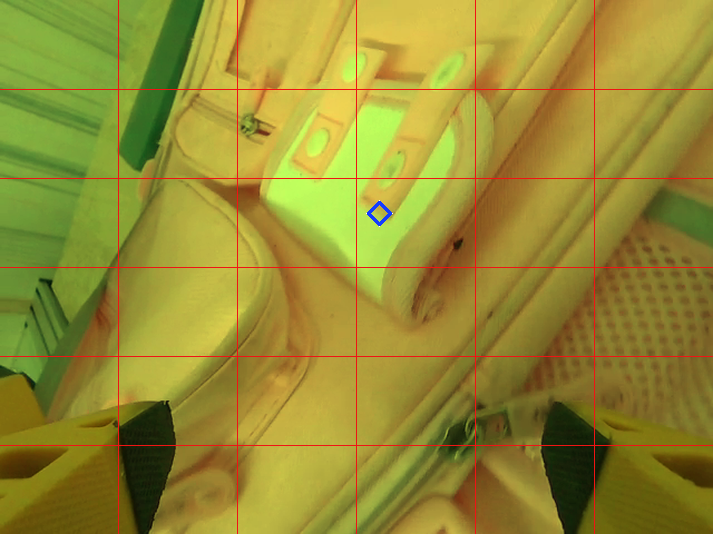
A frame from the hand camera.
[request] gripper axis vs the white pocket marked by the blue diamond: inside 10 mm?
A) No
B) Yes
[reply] A
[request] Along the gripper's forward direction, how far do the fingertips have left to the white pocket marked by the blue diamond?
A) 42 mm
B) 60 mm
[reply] B
